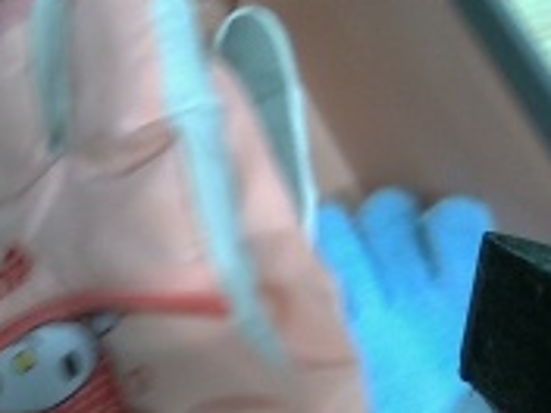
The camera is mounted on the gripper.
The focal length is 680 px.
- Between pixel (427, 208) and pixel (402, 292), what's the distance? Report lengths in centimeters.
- About 3.2 centimeters apart.
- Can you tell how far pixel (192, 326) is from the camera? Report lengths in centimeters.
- Maybe 13.1 centimeters.
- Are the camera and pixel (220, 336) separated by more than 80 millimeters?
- yes
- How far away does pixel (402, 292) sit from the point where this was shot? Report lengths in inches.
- 8.9 inches, roughly.
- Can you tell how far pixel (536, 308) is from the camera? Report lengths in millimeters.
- It's about 87 millimeters away.
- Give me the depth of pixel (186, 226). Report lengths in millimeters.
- Roughly 135 millimeters.
